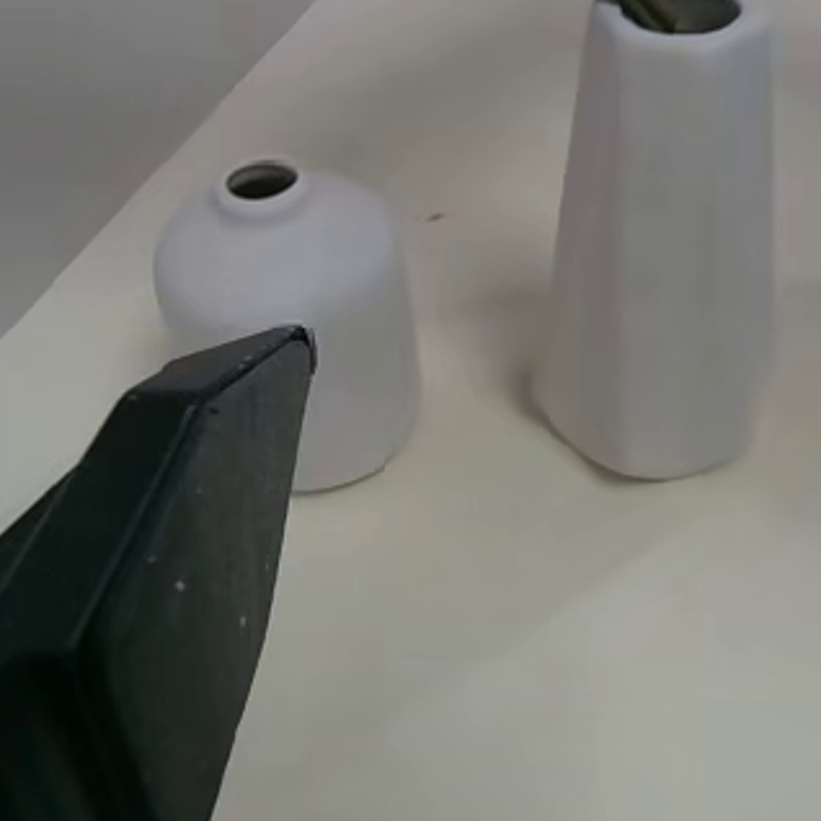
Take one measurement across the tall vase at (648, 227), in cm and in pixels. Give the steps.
Real size ≈ 5.9 cm
Endpoints: (562, 215), (773, 246)
Apparent size = sqrt((773 - 562)^2 + (246 - 215)^2) = 213 px
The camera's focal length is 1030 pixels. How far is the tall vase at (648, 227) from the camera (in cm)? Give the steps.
Distance = focal length * real size / apparent size = 1030 * 5.9 / 213 = 28.5 cm
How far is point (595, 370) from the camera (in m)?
0.289
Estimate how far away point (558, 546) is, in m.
0.293
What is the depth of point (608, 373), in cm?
28.8
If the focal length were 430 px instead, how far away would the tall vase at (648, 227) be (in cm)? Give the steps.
Distance = focal length * real size / apparent size = 430 * 5.9 / 213 = 11.9 cm
